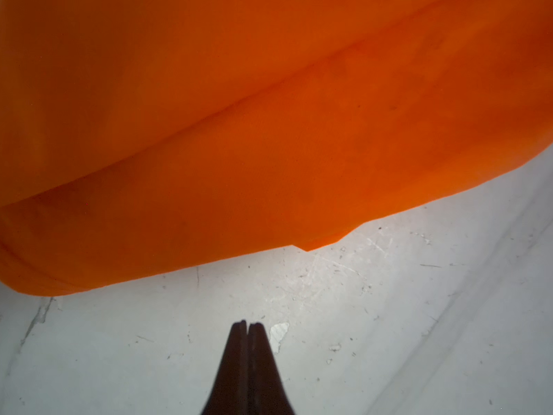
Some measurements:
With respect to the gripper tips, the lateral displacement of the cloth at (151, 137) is 5 centimeters left.
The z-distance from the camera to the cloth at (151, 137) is 11 centimeters.
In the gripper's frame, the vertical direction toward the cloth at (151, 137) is up.
